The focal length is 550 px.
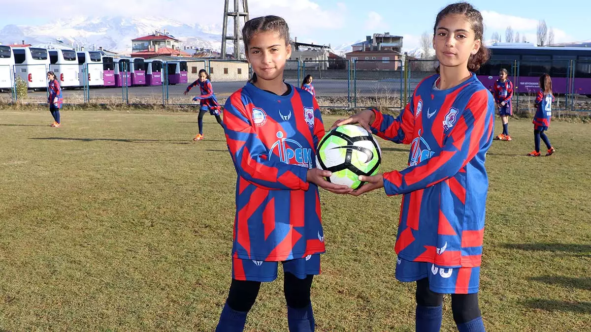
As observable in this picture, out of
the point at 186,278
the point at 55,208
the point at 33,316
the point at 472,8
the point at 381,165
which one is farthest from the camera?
the point at 381,165

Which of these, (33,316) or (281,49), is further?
(33,316)

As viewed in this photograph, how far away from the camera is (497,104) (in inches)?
583

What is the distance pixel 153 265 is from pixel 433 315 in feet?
9.22

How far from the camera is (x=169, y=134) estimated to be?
1492 cm

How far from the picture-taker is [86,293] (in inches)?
165

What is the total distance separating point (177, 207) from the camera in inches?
271

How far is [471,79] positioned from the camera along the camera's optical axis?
263cm

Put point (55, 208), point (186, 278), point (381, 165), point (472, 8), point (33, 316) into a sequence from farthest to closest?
point (381, 165)
point (55, 208)
point (186, 278)
point (33, 316)
point (472, 8)

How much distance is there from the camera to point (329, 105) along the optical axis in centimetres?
2433

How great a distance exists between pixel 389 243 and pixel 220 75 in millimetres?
58087

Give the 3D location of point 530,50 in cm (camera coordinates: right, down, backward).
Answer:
(1241, -612, -2892)

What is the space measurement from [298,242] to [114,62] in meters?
43.7

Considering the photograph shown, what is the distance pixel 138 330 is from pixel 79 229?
2.64m

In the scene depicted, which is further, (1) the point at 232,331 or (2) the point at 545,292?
(2) the point at 545,292

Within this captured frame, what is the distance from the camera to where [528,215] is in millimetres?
6488

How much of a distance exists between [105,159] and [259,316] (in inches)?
301

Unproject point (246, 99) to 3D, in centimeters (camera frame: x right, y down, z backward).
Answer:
(-24, -33, -272)

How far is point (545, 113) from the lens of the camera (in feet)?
36.6

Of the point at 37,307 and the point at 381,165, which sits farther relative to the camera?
the point at 381,165

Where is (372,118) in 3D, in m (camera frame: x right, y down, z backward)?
(0.43, -0.27, -3.08)

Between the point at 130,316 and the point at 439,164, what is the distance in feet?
8.20

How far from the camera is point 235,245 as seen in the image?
2.75 meters
